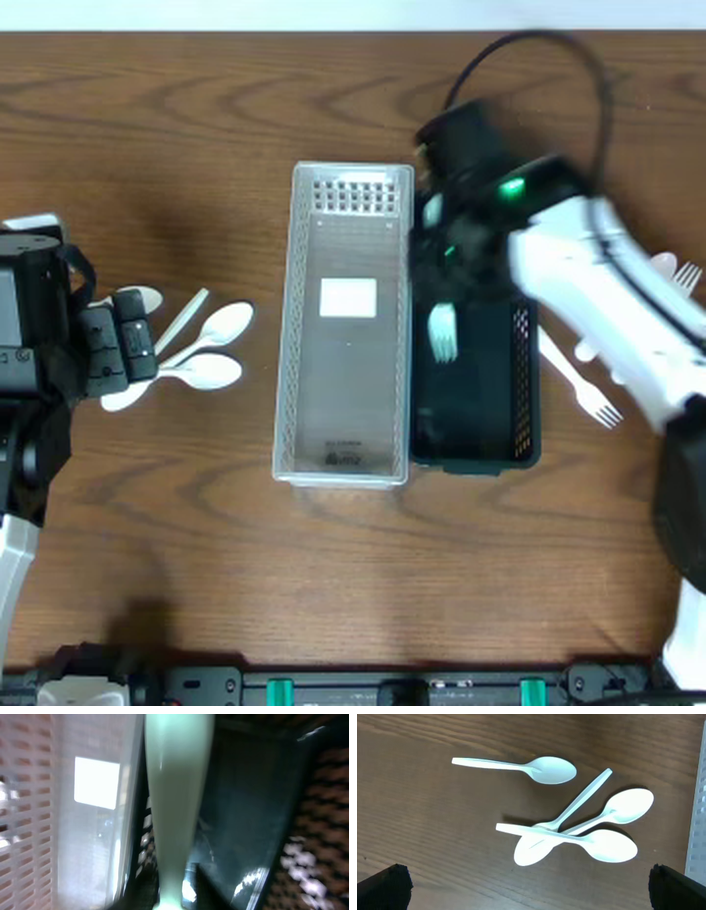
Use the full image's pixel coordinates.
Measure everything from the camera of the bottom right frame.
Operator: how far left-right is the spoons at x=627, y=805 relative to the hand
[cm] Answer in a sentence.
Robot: It comes to 12.5 cm right.
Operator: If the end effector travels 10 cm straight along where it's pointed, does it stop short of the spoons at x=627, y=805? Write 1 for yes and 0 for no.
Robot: 1
